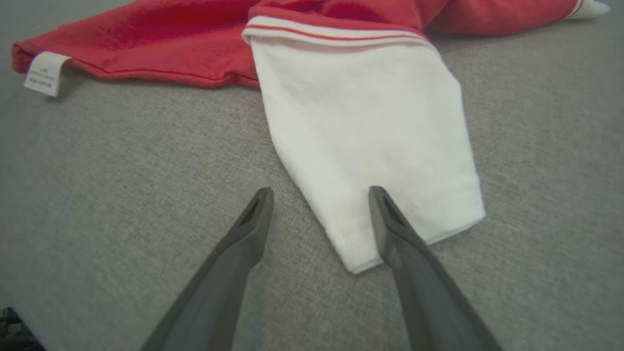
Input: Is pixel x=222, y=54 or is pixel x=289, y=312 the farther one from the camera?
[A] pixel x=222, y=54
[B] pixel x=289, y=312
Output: A
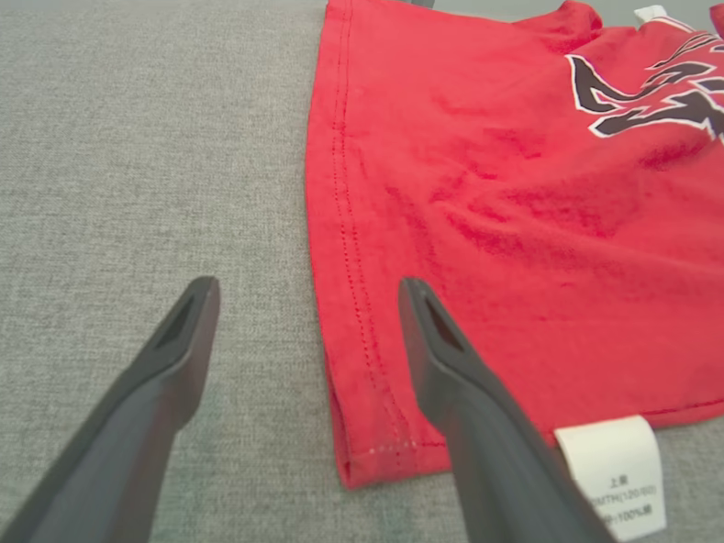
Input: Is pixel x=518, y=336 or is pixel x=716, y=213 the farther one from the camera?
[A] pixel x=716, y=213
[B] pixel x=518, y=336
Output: A
